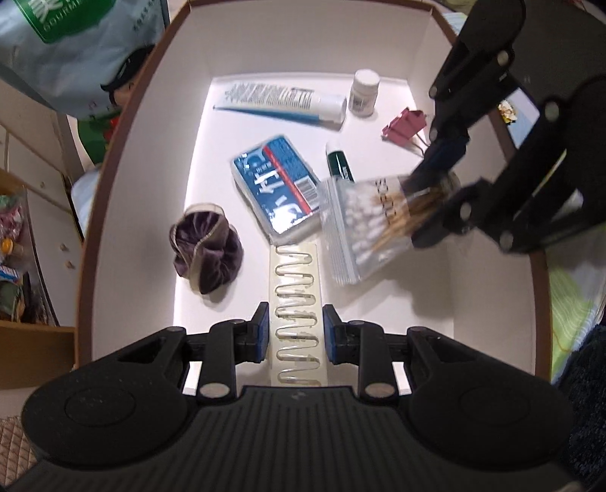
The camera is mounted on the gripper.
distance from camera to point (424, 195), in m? ~0.151 meters
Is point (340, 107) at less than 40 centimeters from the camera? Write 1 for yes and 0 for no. 1
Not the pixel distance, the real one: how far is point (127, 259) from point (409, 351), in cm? ~16.2 centimeters
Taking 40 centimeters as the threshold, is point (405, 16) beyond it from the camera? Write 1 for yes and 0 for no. 0
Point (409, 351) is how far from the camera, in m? ~0.090 meters
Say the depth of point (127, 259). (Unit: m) ~0.153 meters
